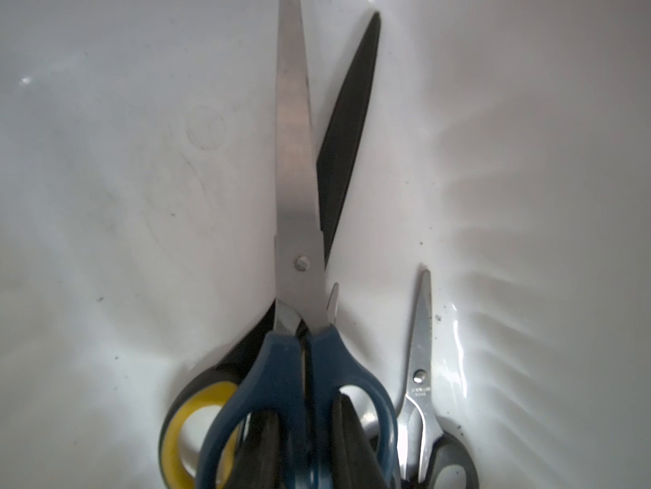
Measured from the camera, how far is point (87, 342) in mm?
88

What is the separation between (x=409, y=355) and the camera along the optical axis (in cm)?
10.7

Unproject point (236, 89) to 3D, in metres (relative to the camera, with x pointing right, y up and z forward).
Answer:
(-0.027, 0.044, 0.082)

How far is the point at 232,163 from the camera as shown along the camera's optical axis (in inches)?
3.38

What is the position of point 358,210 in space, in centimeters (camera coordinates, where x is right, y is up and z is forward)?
(1.1, 1.1, 9.4)

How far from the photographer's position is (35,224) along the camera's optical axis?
7.9 cm

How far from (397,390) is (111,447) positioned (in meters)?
0.11

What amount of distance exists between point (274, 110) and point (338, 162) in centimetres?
2.5

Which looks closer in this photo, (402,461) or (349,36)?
(349,36)

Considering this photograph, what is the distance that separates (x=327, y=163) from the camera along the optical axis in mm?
89

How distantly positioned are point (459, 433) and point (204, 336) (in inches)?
4.37

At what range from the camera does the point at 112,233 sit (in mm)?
84

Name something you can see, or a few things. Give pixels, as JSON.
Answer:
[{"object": "dark blue scissors", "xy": [296, 190]}]

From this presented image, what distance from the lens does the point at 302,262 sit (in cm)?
7.6

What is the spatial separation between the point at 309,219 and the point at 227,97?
44mm

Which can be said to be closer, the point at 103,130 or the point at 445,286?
the point at 103,130

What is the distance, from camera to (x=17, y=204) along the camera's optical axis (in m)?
0.08

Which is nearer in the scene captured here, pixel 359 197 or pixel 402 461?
pixel 359 197
